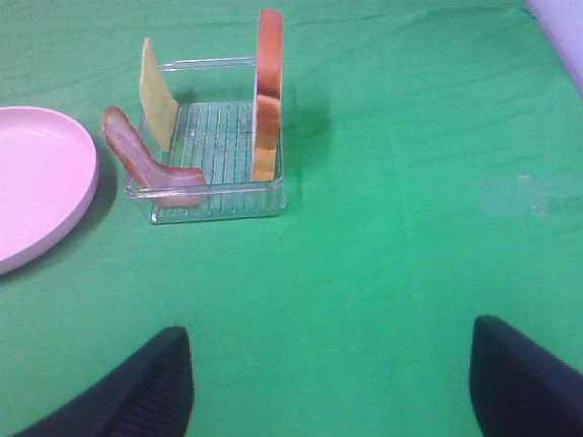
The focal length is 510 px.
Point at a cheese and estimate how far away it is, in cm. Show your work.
Location: (157, 93)
Opposite edges: (145, 39), (169, 151)
Span in pixels = √((169 - 145)² + (151 - 39)²) = 115 px
True span ≈ 10.9 cm
Depth = focal length × true span / span in pixels = 510 × 10.9 / 115 = 48.3 cm
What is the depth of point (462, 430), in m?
0.340
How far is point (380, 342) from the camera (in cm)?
38.0
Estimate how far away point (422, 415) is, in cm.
34.6
